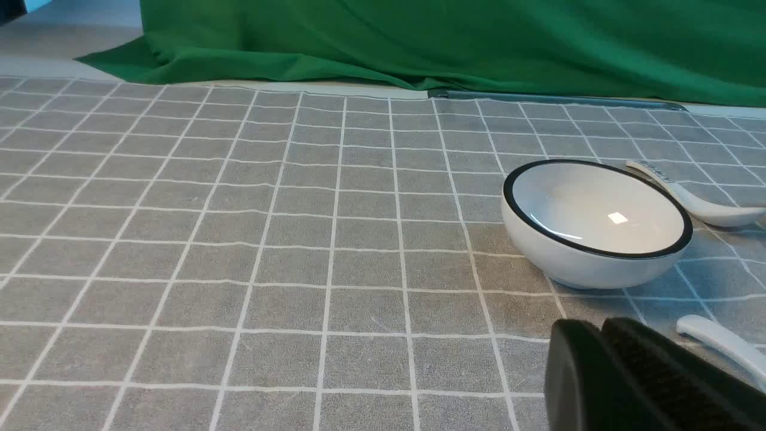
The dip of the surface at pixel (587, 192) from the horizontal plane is 56 degrees.
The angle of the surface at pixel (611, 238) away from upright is 59 degrees.
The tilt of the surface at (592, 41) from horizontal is 69 degrees.
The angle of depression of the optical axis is 34 degrees.
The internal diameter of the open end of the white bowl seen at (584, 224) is 10.4 centimetres.
